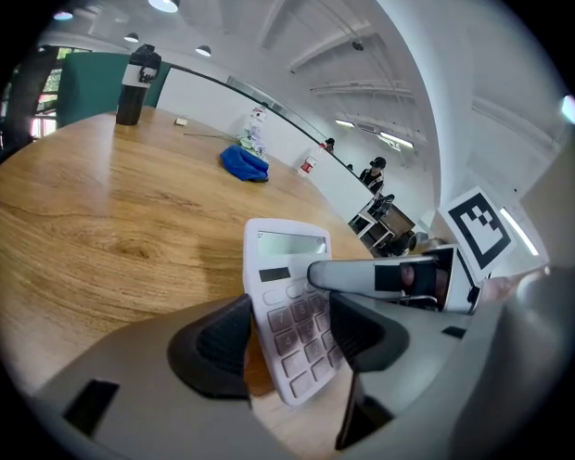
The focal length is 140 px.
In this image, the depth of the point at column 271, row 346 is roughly 8.3 centimeters.
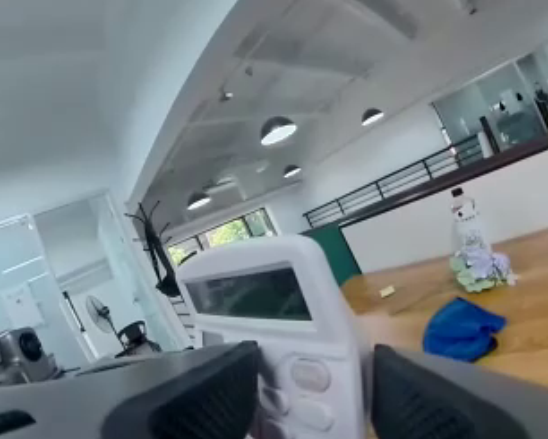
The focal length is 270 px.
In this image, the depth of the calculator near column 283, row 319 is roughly 9.6 centimeters.
